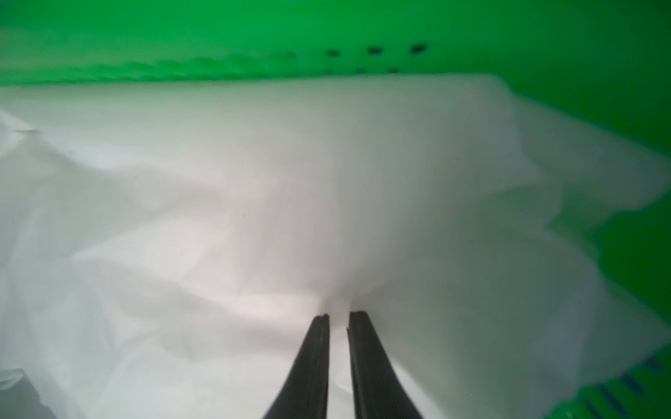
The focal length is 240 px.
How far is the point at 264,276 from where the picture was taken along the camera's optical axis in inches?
4.12

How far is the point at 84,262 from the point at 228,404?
96 mm

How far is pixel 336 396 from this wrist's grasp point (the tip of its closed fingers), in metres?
0.043

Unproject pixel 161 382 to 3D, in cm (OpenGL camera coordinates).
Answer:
(-9.0, -8.7, -12.2)

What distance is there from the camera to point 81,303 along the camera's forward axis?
0.377 feet

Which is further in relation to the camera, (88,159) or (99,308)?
(99,308)

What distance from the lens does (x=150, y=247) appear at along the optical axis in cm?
10.3

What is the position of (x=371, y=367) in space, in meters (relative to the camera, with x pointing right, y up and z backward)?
(0.011, -0.043, -0.067)

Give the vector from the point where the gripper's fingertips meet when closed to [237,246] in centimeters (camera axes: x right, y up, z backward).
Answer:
(-4.2, 3.4, -0.5)

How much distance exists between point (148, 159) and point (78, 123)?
0.090 ft

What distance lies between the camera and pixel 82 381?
127mm

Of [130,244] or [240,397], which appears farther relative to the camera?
[240,397]

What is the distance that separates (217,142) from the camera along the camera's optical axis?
87 millimetres

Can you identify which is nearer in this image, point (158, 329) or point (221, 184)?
point (221, 184)

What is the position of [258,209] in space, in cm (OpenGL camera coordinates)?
(-3.1, -0.2, -9.6)

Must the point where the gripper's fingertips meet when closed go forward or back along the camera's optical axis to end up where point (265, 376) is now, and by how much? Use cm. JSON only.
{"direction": "forward", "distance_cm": 2.6}

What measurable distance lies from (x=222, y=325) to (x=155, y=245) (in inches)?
1.81

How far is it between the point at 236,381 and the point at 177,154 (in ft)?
0.361

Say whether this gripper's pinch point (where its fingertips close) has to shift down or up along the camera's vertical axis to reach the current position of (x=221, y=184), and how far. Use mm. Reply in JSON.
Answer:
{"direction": "up", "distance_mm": 58}

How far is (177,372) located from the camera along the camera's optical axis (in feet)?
0.396

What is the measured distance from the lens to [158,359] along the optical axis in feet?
0.394

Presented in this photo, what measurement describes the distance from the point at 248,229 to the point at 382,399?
0.071 m

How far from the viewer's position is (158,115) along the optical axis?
0.086 metres

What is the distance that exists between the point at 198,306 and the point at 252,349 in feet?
0.107

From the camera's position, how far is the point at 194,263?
10.3 cm
